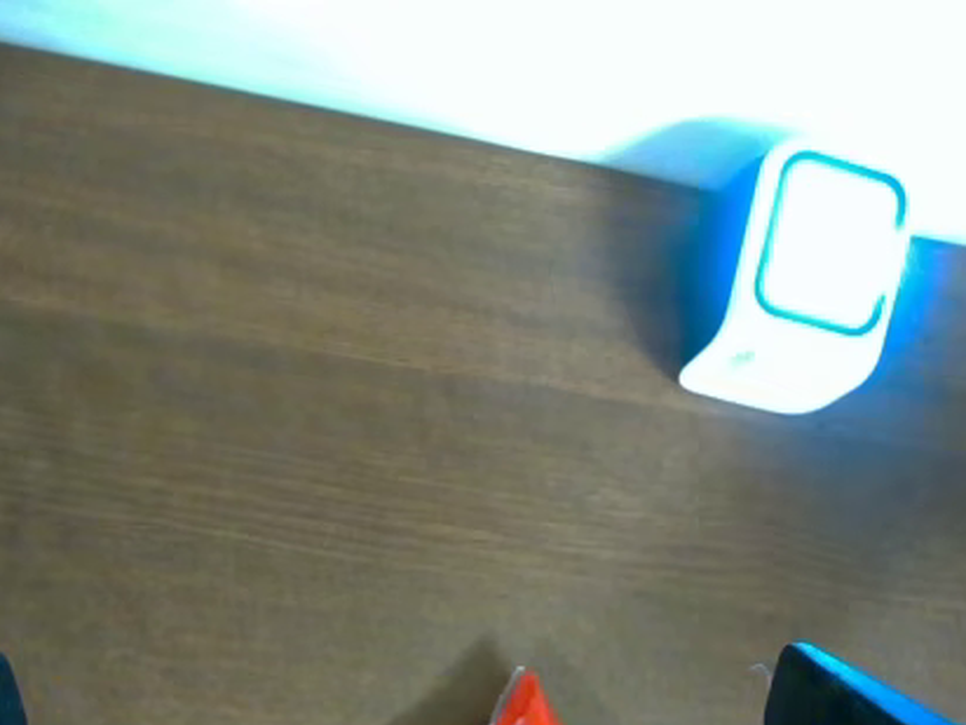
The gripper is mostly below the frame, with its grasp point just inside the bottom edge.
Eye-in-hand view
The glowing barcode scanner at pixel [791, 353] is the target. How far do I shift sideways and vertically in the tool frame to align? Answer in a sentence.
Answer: It's 19.8 centimetres to the right and 6.5 centimetres down.
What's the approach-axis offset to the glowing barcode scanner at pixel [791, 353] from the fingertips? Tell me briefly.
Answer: Approximately 29.3 centimetres.
